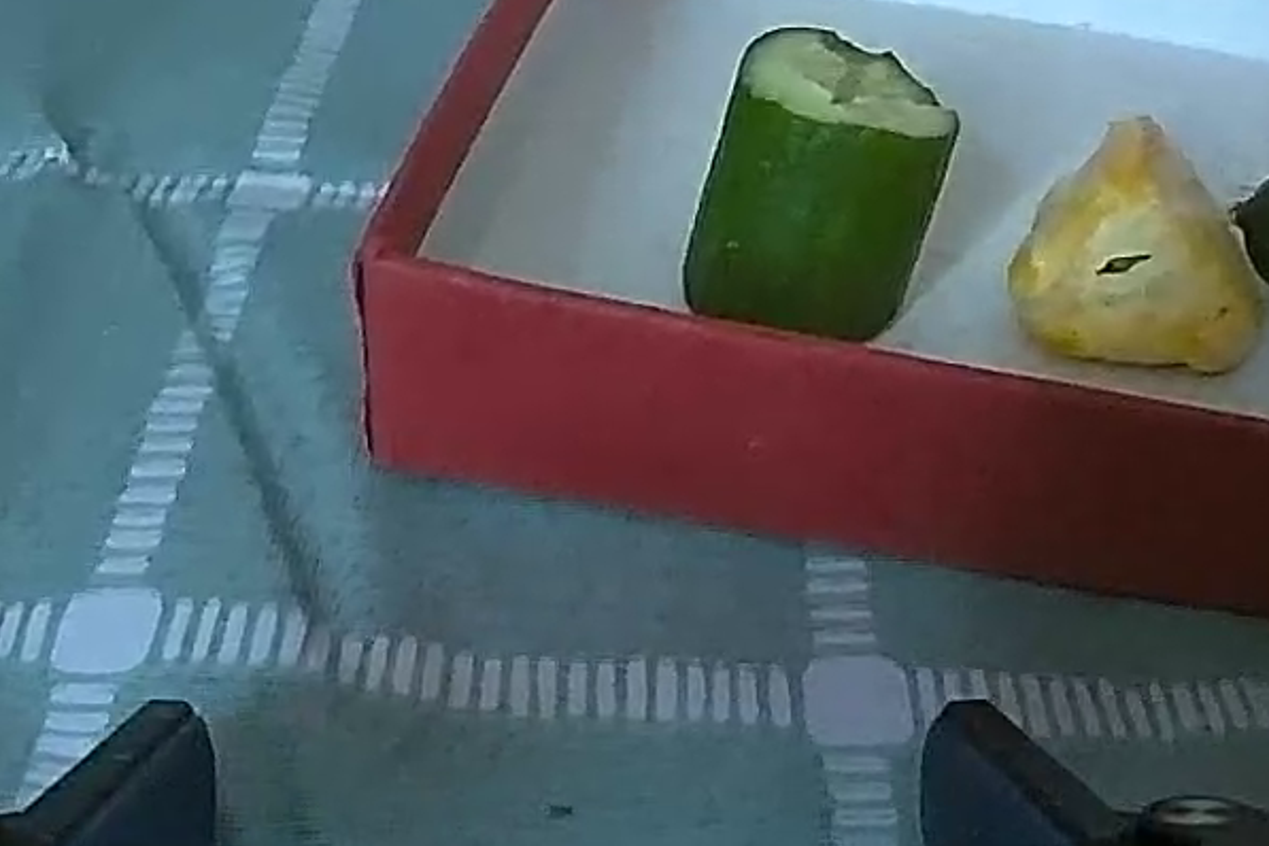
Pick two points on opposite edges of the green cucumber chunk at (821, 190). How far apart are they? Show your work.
Actual size ≈ 3.3 cm
Opposite edges: (713, 157), (926, 222)
Size in the image = √((926 − 713)² + (222 − 157)²) = 223 px
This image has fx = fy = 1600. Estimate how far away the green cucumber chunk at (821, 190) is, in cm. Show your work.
Distance = focal length × actual size ÷ size in the image = 1600 × 3.3 ÷ 223 = 23.7 cm
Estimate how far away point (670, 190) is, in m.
0.274
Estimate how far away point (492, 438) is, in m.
0.205
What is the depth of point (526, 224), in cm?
25.6
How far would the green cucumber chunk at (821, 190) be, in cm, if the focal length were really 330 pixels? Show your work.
Distance = focal length × actual size ÷ size in the image = 330 × 3.3 ÷ 223 = 4.9 cm
